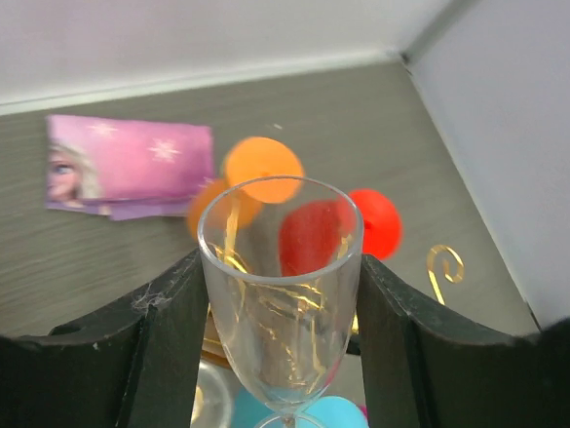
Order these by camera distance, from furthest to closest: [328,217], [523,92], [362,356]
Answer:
[523,92]
[328,217]
[362,356]

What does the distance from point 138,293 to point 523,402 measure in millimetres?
84

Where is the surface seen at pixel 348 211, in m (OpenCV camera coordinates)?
(0.023, -0.001, 0.140)

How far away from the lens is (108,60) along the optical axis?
57.9cm

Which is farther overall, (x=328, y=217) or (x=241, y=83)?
(x=241, y=83)

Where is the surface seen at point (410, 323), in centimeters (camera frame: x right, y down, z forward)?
(2.7, 2.3, 8.1)

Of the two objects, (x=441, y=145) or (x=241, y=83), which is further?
(x=441, y=145)

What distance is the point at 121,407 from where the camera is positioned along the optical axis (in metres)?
0.067

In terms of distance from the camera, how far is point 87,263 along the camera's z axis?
0.533m

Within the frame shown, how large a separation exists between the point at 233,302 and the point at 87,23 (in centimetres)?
53.2

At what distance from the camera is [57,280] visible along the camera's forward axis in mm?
514

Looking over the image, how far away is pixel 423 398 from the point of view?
0.239ft

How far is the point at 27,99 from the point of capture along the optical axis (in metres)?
0.578

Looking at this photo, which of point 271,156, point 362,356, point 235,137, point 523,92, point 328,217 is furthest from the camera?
point 523,92

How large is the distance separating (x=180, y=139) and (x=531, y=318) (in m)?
0.795

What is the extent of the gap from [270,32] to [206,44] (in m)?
0.119

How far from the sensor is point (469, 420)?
0.199 ft

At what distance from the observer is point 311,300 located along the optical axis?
11.6 centimetres

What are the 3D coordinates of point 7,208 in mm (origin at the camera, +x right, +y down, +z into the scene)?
(-381, -8, 519)

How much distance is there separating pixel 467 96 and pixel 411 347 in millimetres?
916

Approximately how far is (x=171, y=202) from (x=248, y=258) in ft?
1.471

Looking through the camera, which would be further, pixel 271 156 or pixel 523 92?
pixel 523 92

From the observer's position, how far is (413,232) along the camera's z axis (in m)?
0.761
